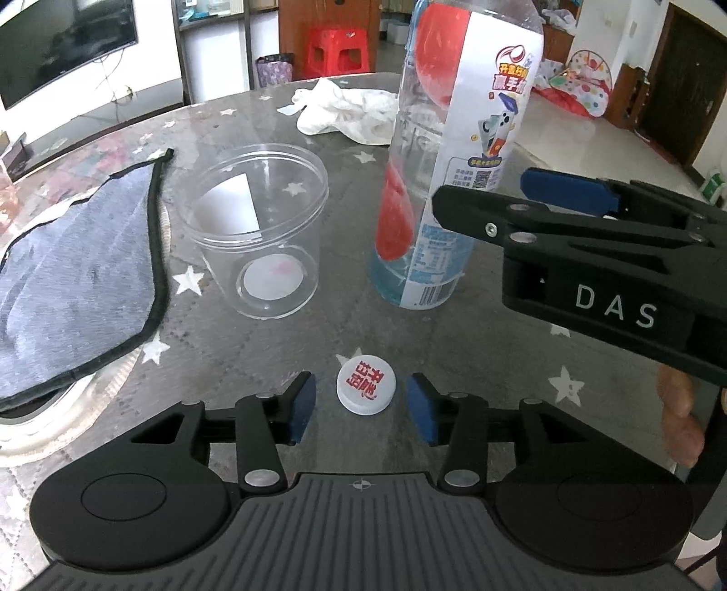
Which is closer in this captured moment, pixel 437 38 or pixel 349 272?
pixel 437 38

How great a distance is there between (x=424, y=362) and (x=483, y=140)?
13.1 cm

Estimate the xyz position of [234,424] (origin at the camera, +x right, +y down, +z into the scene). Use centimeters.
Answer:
(-3.6, 3.6, 8.8)

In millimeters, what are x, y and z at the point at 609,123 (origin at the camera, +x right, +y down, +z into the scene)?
(2807, -1982, 2695)

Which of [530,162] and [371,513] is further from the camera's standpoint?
[530,162]

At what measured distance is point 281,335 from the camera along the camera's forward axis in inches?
8.12

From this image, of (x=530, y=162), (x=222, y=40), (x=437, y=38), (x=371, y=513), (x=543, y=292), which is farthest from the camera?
(x=222, y=40)

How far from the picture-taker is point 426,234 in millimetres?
172

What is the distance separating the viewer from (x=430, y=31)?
0.10m

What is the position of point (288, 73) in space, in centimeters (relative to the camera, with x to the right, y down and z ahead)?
(-43.7, -135.3, 168.8)

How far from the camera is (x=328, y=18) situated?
1666mm

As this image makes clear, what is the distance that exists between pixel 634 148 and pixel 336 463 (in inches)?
156.47

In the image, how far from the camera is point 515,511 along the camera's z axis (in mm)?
47

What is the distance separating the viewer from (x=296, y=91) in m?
0.44

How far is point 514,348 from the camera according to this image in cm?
21.1

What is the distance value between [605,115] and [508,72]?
4284mm

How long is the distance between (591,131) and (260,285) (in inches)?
136.92

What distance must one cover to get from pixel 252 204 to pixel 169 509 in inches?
7.77

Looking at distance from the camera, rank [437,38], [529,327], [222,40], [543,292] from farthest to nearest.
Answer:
[222,40]
[529,327]
[437,38]
[543,292]

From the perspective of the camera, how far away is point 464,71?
104mm

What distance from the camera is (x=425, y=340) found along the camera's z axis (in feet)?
0.69

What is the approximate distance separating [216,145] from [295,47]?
2.02 meters

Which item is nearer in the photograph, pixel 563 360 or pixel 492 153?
pixel 492 153
